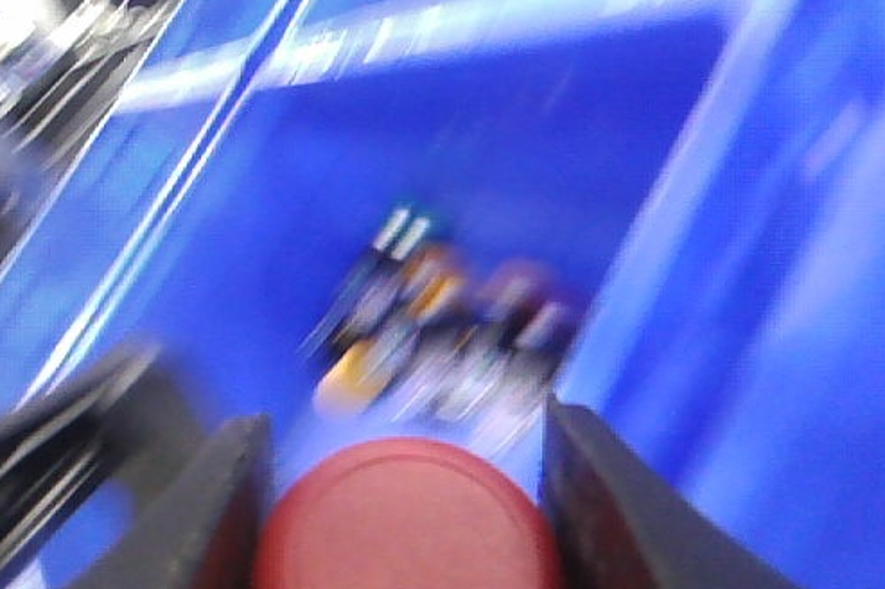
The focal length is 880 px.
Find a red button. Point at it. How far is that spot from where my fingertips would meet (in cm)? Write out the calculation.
Where the fingertips would meet: at (413, 479), depth: about 11.7 cm
Red button: at (406, 571), depth: about 9.8 cm
Ahead = object depth - fingertip depth = 9.8 - 11.7 = -1.9 cm
Right of the fingertips: about -0.1 cm
Down from the fingertips: about 0.5 cm
Straight-line distance = sqrt(ahead^2 + right^2 + down^2) = sqrt((-1.9)^2 + (-0.1)^2 + 0.5^2) = 2.0 cm
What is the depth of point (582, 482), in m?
0.10
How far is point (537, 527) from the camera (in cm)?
10.4
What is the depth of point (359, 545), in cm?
10.0
